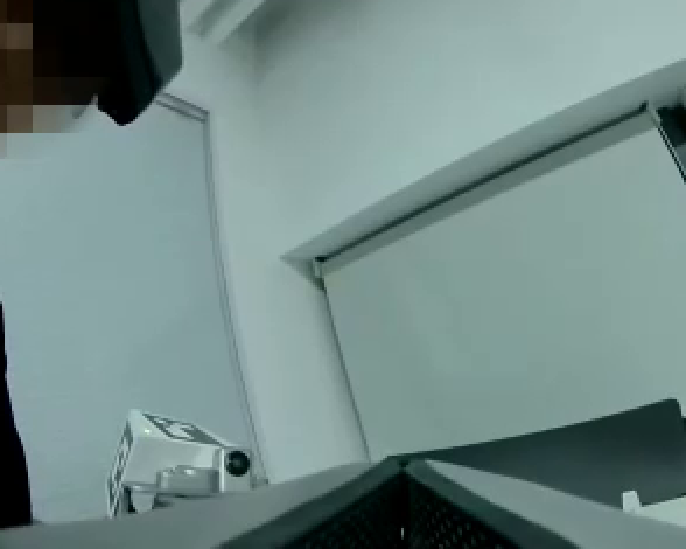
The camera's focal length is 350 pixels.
Q1. the spot at (512, 202) or the spot at (344, 3) nearer to camera
A1. the spot at (512, 202)

Q2. the spot at (493, 262) or the spot at (267, 311) nearer to camera
A2. the spot at (493, 262)

Q3. the spot at (124, 136) or the spot at (190, 66) nearer to camera
A3. the spot at (124, 136)

Q4. Camera distance of the spot at (344, 195)?
A4. approx. 119.7 cm

Q5. dist the spot at (190, 66) to the spot at (124, 136)?
A5. approx. 49.4 cm

Q6. what's the real distance the spot at (344, 195) to the spot at (344, 3)
A6. approx. 91.7 cm

